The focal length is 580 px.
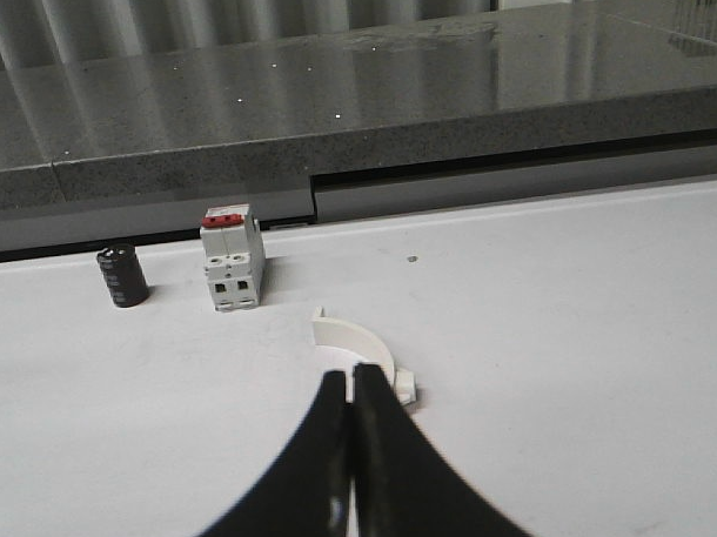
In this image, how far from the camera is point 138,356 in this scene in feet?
1.39

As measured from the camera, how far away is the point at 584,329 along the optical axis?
0.40 m

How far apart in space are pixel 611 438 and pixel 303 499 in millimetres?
291

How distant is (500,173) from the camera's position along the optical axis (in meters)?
0.57

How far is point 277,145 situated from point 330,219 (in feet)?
0.31

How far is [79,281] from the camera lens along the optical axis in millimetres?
527

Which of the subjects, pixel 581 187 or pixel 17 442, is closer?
pixel 17 442

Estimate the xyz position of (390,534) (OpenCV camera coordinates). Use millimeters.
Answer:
(4, 29, 64)

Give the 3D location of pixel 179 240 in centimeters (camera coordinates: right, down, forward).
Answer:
(-18.1, -2.9, 58.2)

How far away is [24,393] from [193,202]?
227mm

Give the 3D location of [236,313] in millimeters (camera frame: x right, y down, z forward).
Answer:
(-96, 35, 458)

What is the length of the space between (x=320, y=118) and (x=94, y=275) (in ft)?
0.85

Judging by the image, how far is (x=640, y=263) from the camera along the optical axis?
1.509ft

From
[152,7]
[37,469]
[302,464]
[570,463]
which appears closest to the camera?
[302,464]

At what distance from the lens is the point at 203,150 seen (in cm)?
52.3

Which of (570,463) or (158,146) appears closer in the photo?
(570,463)

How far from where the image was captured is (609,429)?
1.058 feet

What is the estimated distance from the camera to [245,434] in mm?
347

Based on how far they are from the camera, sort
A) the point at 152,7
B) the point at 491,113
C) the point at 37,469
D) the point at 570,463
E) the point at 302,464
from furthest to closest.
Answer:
the point at 152,7, the point at 491,113, the point at 37,469, the point at 570,463, the point at 302,464

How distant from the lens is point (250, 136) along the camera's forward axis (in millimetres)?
533

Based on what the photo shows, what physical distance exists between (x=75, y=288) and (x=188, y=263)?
3.91 inches

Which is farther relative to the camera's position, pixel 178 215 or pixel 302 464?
pixel 178 215

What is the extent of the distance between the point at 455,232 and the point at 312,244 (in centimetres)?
13.4
